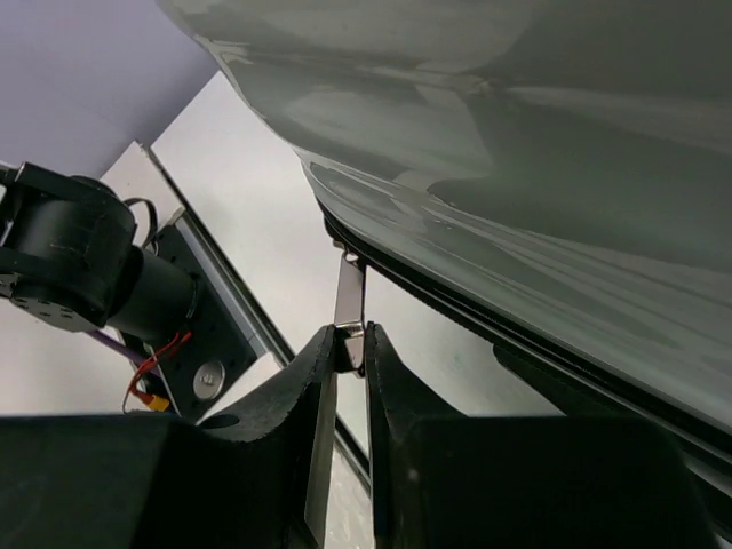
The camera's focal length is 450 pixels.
How much distance lies between the spot at (321, 268) and the spot at (460, 341), point to point (cm)? Answer in a sentence. Answer: The spot at (321, 268) and the spot at (460, 341) are 12.1 cm apart.
Could you check if the spot at (72, 237) is closer to the camera than 50 cm? (Y/N) Answer: Y
So how far away from us is the spot at (460, 341) in this picture (cm)? Answer in a sentence. Answer: The camera is separated from the spot at (460, 341) by 25.5 cm.
how far away is the spot at (52, 272) from the camera in this shot
(in cm) Answer in a sentence. Answer: The depth of the spot at (52, 272) is 24.9 cm.
